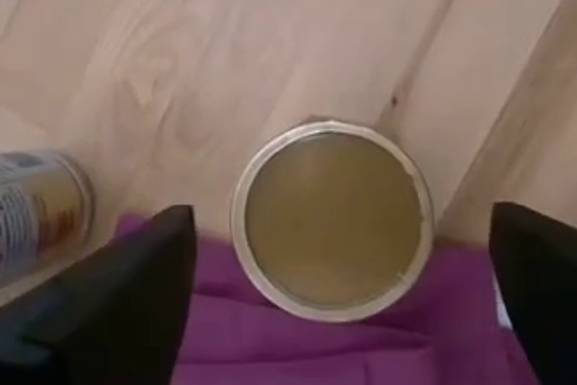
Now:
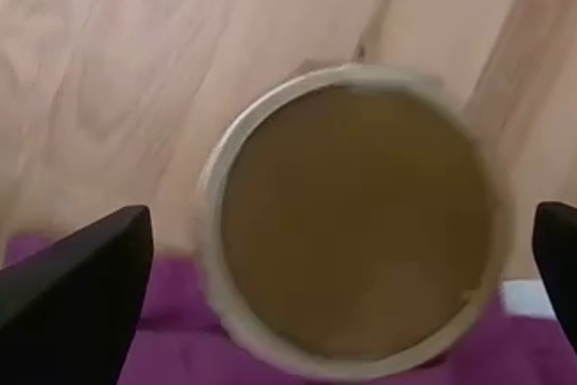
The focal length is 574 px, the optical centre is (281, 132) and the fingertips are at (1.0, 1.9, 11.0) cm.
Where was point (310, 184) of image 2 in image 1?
[304, 194]
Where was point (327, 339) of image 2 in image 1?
[309, 291]
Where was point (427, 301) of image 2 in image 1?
[374, 276]
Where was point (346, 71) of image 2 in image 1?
[333, 124]
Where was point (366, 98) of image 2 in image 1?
[344, 142]
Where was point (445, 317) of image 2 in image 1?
[386, 287]
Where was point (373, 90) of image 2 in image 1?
[349, 138]
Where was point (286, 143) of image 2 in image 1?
[290, 167]
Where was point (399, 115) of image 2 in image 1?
[364, 156]
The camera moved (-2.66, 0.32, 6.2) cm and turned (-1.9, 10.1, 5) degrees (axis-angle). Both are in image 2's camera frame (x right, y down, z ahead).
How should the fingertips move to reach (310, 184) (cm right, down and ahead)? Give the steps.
Same point in image 1: (304, 194)
Lens distortion: small
With the camera's turn undone = (304, 194) rotated by (1.9, -10.1, -5) degrees = (207, 177)
Parallax in x = 207 − 310 = -103 px
Pixels from centre = 207 − 281 = -74 px
Depth = (focal length × move right − pixels from centre × move ahead) ÷ parallax = (574 × (-2.66) − (-74) × 6.2) ÷ (-103) = (-1526.84 − (-458.8)) ÷ (-103) = -1068.04 ÷ (-103) = 10.4 cm
Right of the camera = (x − centre x) × depth ÷ focal length = (310 − 281) × 10.4 ÷ 574 = 0.5 cm
Down from the camera = (y − centre y) × depth ÷ focal length = (184 − 132) × 10.4 ÷ 574 = 0.9 cm
Offset = (right, down, depth) − fingertips = (0.5, 0.9, 10.4) − (1.0, 1.9, 11.0) = (-0.5, -1.0, -0.6) cm
Between the fingers? maybe
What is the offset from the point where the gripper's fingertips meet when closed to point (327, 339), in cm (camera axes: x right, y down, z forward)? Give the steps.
Same point in image 1: (309, 291)
Lens distortion: small
With the camera's turn undone = (309, 291) rotated by (1.9, -10.1, -5) degrees = (221, 273)
Parallax in x = 221 − 327 = -106 px
Pixels from centre = 221 − 281 = -60 px
Depth = (focal length × move right − pixels from centre × move ahead) ÷ parallax = (574 × (-2.66) − (-60) × 6.2) ÷ (-106) = (-1526.84 − (-372)) ÷ (-106) = -1154.84 ÷ (-106) = 10.9 cm
Right of the camera = (x − centre x) × depth ÷ focal length = (327 − 281) × 10.9 ÷ 574 = 0.9 cm
Down from the camera = (y − centre y) × depth ÷ focal length = (339 − 132) × 10.9 ÷ 574 = 3.9 cm
Offset = (right, down, depth) − fingertips = (0.9, 3.9, 10.9) − (1.0, 1.9, 11.0) = (-0.1, 2.0, -0.1) cm
Between the fingers? no
